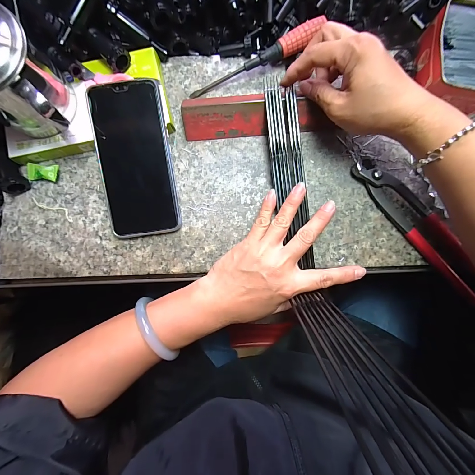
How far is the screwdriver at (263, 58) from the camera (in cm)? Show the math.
Edges: (192, 98), (323, 15)
True size across the view: about 17.6 cm
Apparent size = sqrt((323 - 192)^2 + (98 - 15)^2) = 155 px
Focal length: about 250 px
Depth = focal length * true size / apparent size = 250 * 17.6 / 155 = 28.4 cm
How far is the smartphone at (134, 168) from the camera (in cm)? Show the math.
Edges: (121, 81), (147, 235)
True size across the view: about 16.5 cm
Apparent size = sqrt((147 - 121)^2 + (235 - 81)^2) = 156 px
Depth = focal length * true size / apparent size = 250 * 16.5 / 156 = 26.4 cm
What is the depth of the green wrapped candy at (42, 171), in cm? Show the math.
Edges: (26, 171), (59, 174)
True size across the view: about 3.7 cm
Apparent size = sqrt((59 - 26)^2 + (174 - 171)^2) = 33 px
Depth = focal length * true size / apparent size = 250 * 3.7 / 33 = 28.0 cm
